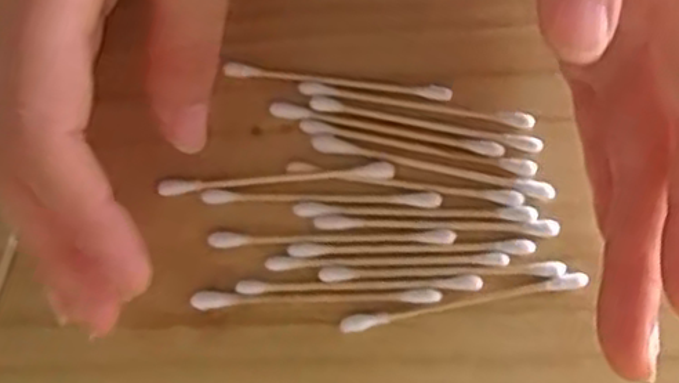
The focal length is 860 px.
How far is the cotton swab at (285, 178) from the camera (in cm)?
25.9
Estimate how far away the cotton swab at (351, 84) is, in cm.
26.7
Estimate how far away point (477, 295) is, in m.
0.250
